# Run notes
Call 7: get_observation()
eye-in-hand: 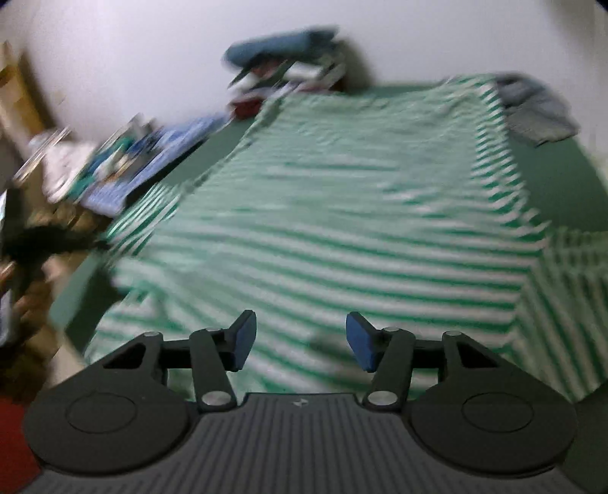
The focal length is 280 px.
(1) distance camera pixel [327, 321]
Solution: That's 205 millimetres.
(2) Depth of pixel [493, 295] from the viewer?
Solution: Somewhere near 178 millimetres.
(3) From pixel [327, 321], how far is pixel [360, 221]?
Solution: Straight line: 104 millimetres.
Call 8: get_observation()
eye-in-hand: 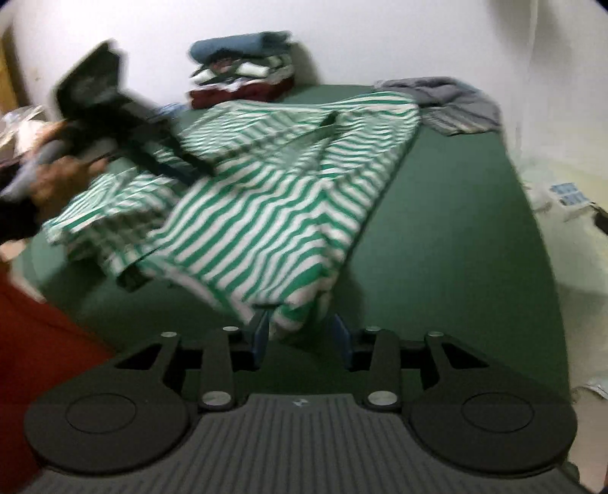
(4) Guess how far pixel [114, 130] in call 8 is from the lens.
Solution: Depth: 213 millimetres.
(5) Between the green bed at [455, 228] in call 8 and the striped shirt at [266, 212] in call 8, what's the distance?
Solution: About 205 millimetres.
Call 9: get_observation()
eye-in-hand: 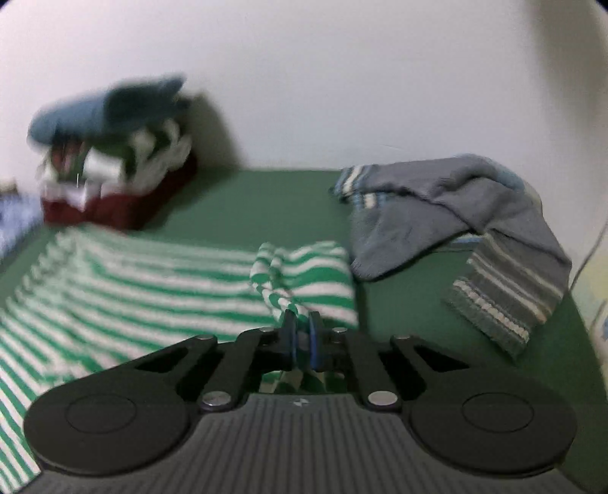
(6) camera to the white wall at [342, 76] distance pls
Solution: The depth is 342 millimetres.
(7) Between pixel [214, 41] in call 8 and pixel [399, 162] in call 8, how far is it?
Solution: They're about 554 millimetres apart.
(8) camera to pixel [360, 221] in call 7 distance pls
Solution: Depth: 262 millimetres.
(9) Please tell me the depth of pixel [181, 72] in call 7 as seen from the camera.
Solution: 784 millimetres.
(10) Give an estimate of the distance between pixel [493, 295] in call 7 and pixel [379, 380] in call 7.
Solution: Straight line: 171 millimetres.
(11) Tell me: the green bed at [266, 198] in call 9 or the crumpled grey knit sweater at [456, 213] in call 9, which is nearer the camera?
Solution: Closer: the crumpled grey knit sweater
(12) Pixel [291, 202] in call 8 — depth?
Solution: 300 millimetres, roughly.
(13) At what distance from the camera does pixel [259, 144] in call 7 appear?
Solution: 483 millimetres or so.
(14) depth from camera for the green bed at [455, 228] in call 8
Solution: About 273 millimetres.
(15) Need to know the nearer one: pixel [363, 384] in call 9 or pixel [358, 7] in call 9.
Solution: Pixel [363, 384] in call 9, it seems.
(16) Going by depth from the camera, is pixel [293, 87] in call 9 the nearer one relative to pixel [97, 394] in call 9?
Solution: No
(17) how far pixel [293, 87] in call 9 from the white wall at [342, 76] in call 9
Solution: Around 72 millimetres, point to point.
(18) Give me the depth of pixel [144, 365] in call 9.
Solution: Pixel [144, 365] in call 9 sits about 68 millimetres away.
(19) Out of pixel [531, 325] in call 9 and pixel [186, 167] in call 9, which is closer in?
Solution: Pixel [531, 325] in call 9 is nearer the lens.
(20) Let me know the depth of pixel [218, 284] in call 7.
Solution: I'd say 260 millimetres.
